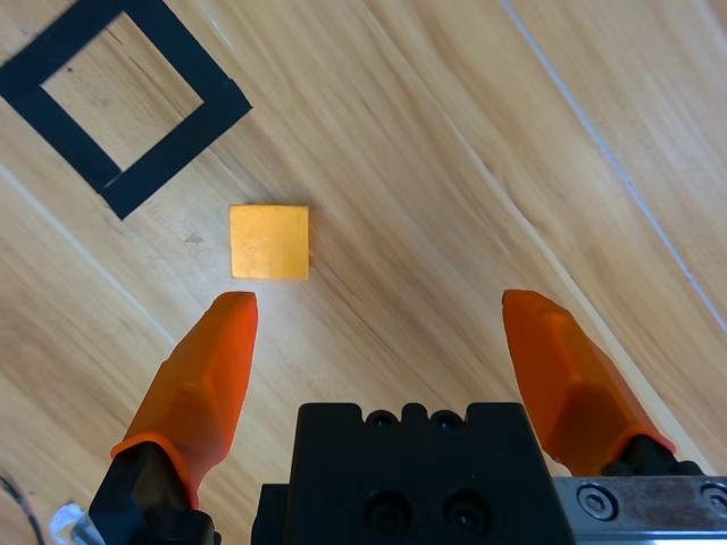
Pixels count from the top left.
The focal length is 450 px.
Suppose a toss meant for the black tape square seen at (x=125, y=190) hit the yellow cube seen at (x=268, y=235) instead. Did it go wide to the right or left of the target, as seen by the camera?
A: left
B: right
B
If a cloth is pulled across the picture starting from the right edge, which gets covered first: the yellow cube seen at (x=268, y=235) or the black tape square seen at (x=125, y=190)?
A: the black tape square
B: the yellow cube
B
